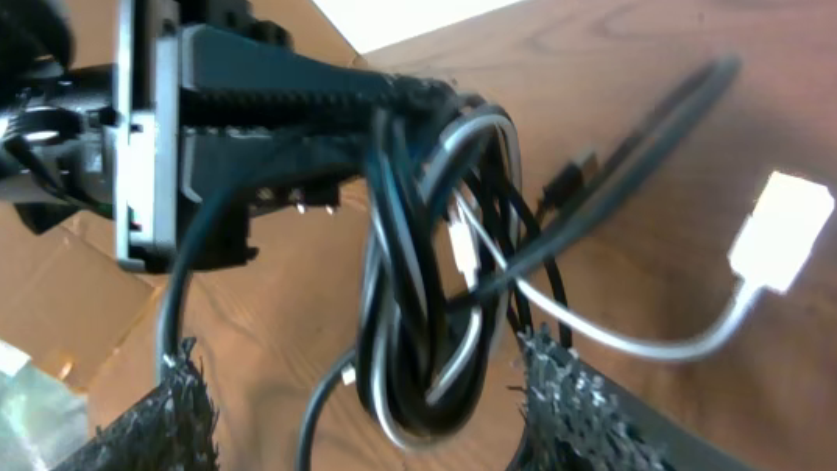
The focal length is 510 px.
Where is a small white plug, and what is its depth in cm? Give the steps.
Position in the image: (776, 239)
Endpoints: (749, 215), (812, 247)
Span in pixels = √((812 − 749)² + (247 − 215)²) = 71 px
Physical span ≈ 3.3 cm
Depth = focal length × physical span / span in pixels = 510 × 3.3 / 71 = 23.7 cm
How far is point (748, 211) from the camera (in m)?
0.262
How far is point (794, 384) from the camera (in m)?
0.204
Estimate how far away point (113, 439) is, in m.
0.068
